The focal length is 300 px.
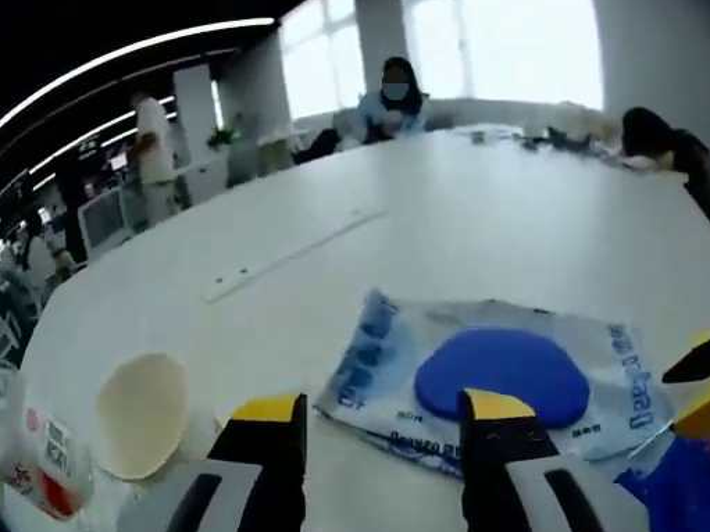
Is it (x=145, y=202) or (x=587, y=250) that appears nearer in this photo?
(x=587, y=250)

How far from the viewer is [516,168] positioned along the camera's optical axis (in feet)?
1.945

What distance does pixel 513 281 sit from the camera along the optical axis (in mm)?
250

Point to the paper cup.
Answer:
(143, 414)

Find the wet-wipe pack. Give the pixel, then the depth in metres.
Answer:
(498, 379), 0.152 metres

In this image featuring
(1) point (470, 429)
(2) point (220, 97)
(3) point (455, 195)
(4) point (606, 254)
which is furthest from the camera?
(2) point (220, 97)

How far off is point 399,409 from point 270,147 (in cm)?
297.7

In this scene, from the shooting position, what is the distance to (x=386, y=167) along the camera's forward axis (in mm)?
719

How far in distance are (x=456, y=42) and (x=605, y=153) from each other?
76.70 inches

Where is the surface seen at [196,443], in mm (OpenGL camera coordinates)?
(-65, -70, -90)

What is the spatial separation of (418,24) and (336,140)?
1418mm

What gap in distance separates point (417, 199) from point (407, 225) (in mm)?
107

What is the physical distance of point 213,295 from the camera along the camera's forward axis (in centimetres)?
32.2

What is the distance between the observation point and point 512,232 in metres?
0.331

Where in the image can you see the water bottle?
(36, 449)

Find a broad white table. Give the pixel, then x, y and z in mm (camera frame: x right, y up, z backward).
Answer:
[498,240], at (168, 30, -318)

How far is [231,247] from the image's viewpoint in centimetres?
43.5

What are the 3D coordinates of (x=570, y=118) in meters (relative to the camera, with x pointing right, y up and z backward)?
(1.028, 0.727, -1.013)

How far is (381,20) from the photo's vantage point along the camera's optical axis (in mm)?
2209

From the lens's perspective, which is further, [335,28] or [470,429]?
[335,28]

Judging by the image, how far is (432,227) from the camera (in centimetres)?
37.5
